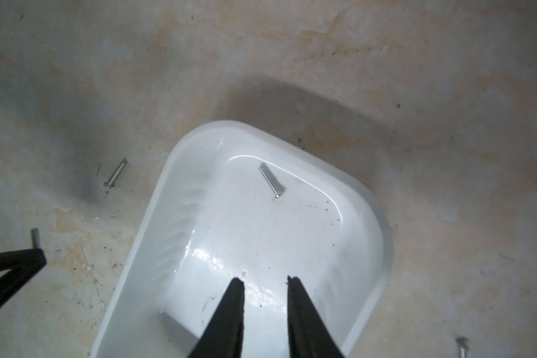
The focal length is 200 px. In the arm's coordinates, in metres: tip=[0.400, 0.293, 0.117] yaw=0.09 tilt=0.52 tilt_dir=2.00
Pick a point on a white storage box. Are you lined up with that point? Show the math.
White storage box: at (274, 241)
Where the gripper would land: (274, 235)
Offset right in the picture ≈ 0.001 m
Offset up in the picture ≈ -0.005 m
Picture right, in the arm's axes = (cos(yaw), sin(yaw)) = (cos(0.09), sin(0.09)) = (0.996, 0.090)
Picture up, in the arm's axes = (-sin(yaw), cos(yaw)) = (-0.090, 0.996)
Move = offset right × picture right + offset up × picture up = 0.001 × (0.996, 0.090) + (-0.005) × (-0.090, 0.996) = (0.001, -0.005) m
New position = tip + move = (0.400, 0.293) + (0.001, -0.005) = (0.401, 0.288) m
Distance to move = √(0.001² + (-0.005)²) = 0.005 m
Lined up (within 0.02 m)? 0.005 < 0.02, so yes
